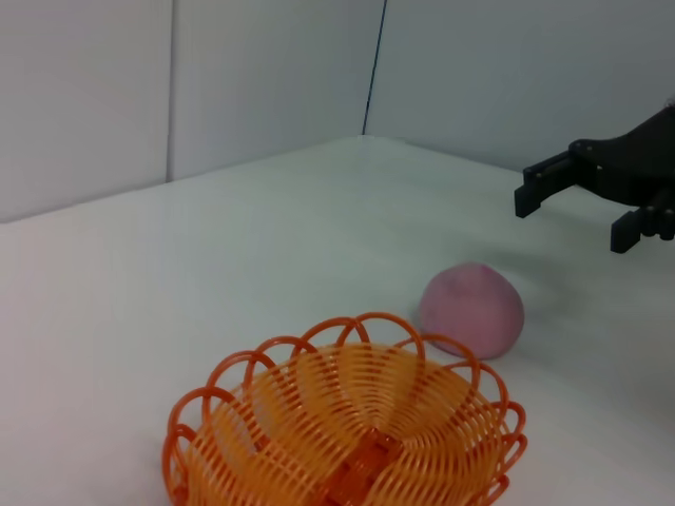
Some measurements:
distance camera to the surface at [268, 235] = 20 in
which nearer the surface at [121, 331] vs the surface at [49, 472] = the surface at [49, 472]
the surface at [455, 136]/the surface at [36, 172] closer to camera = the surface at [36, 172]
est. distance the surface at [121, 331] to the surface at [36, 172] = 7 in
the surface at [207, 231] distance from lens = 20 in
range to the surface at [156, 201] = 22 in
